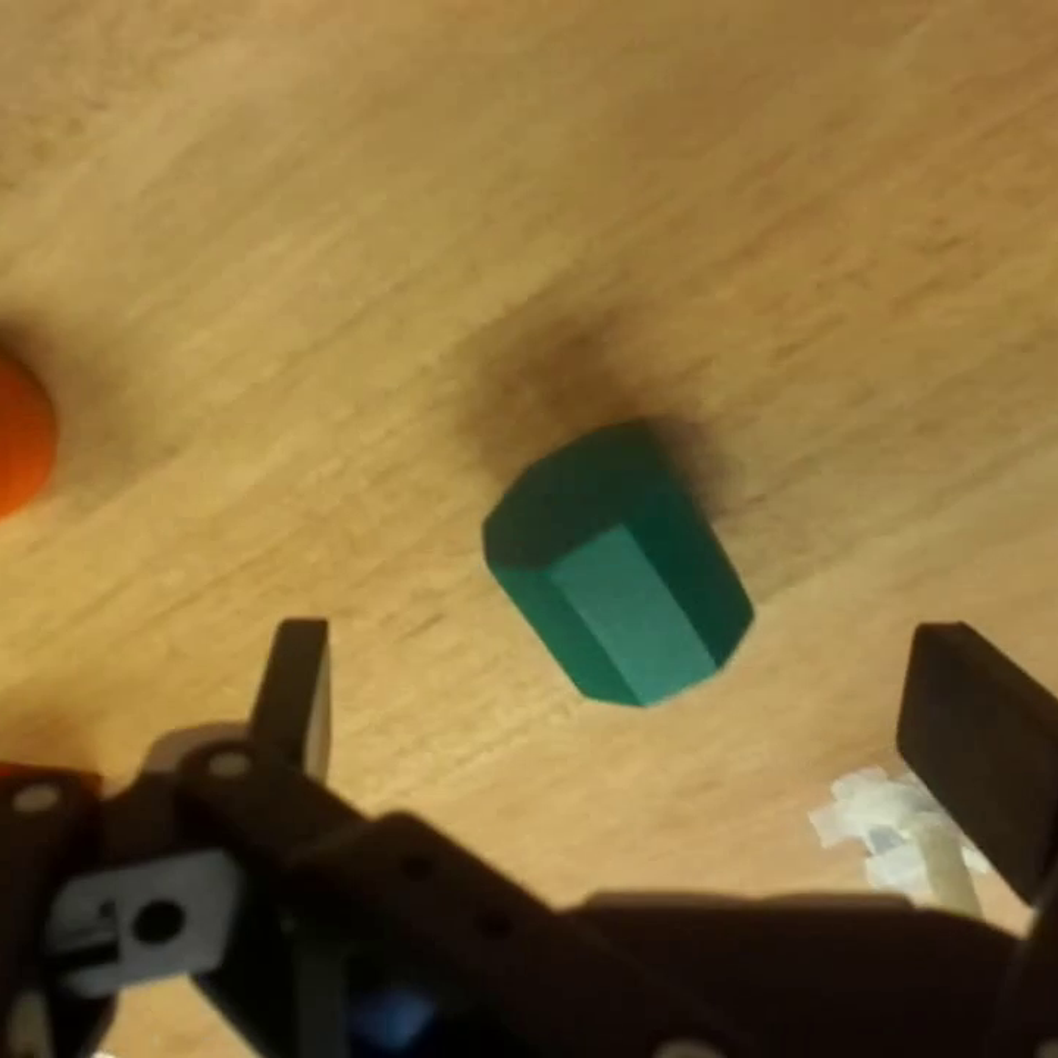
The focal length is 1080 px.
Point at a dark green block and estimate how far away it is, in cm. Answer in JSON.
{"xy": [609, 563], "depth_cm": 18.5}
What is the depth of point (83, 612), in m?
0.24
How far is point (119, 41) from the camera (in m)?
0.18
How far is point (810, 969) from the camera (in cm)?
8.8
